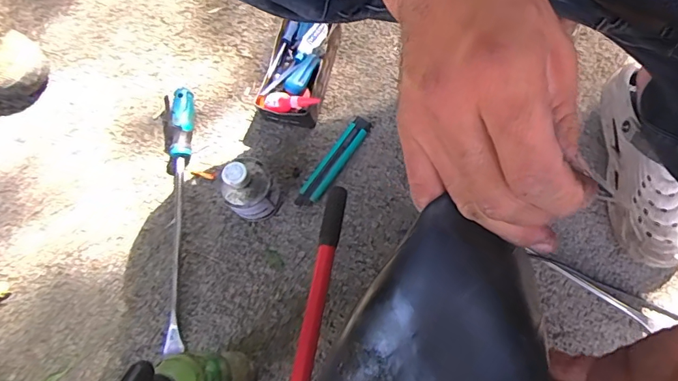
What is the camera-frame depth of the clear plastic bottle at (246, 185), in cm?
58.2
